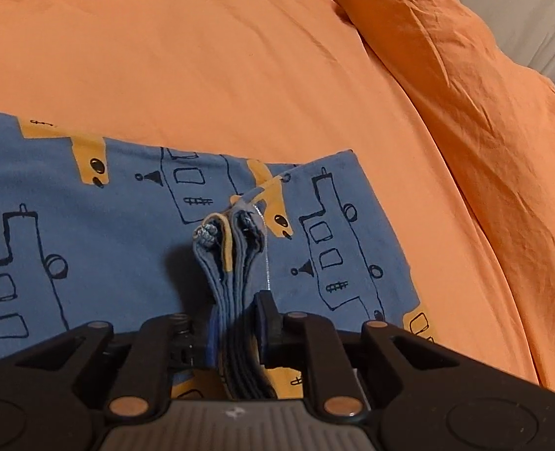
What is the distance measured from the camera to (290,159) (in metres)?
0.246

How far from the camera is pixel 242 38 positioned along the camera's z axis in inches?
11.68

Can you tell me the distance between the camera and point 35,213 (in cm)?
12.9

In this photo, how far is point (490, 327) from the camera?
29.6 centimetres

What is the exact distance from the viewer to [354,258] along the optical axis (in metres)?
0.204

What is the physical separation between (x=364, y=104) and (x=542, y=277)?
0.279m

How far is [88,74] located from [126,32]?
0.060 m

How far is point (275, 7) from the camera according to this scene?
0.378 metres

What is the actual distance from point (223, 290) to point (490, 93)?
0.389 meters

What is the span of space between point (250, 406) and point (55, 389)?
4.0 centimetres

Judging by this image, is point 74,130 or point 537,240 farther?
point 537,240

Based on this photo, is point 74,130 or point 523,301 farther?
point 523,301

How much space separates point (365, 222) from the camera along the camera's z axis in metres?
0.218

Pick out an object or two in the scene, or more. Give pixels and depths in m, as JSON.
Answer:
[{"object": "orange bedsheet", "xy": [154, 34], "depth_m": 0.235}]

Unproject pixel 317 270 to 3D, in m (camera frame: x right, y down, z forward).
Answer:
(0.020, 0.022, 0.180)

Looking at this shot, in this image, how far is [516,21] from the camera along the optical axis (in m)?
1.614

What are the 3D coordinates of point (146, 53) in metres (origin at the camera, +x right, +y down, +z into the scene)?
(-0.088, -0.119, 0.221)

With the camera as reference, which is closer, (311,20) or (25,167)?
(25,167)
